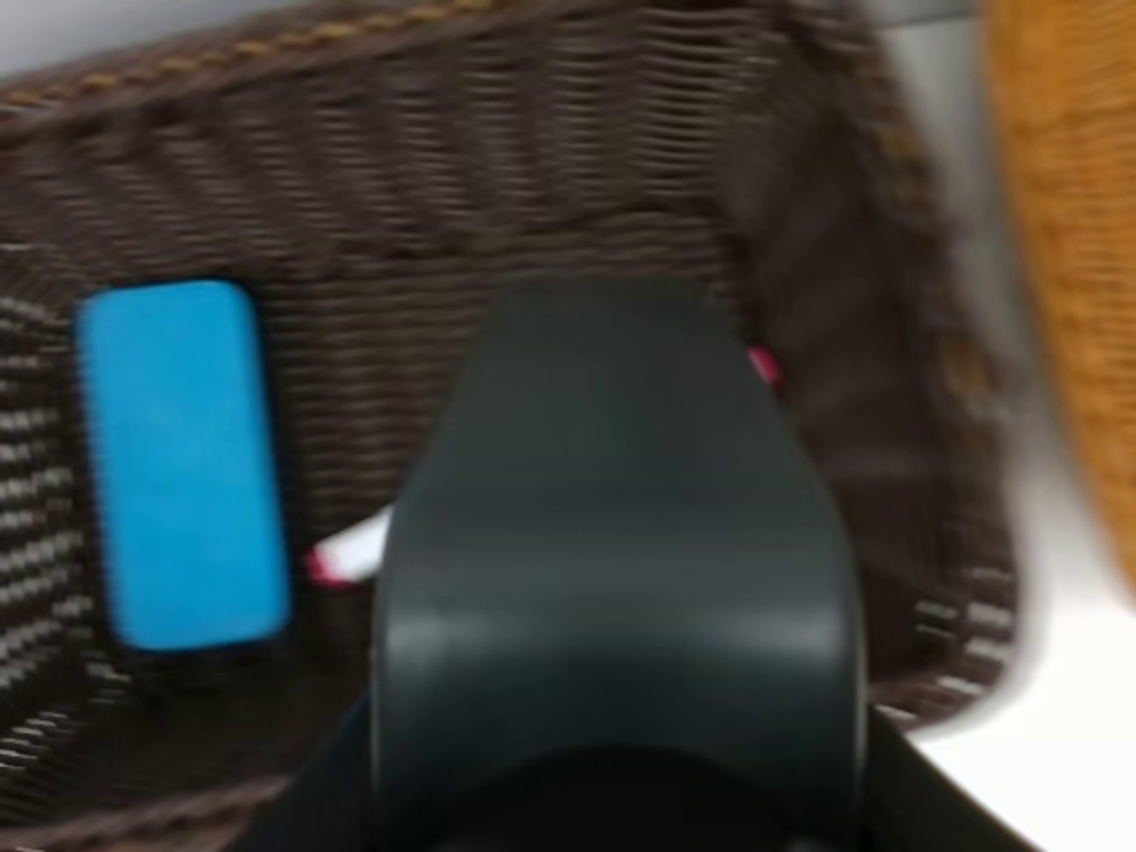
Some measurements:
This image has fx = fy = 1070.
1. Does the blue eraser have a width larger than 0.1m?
No.
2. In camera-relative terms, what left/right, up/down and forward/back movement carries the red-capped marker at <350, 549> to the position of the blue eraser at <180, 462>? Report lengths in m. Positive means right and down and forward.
-0.053, -0.026, 0.006
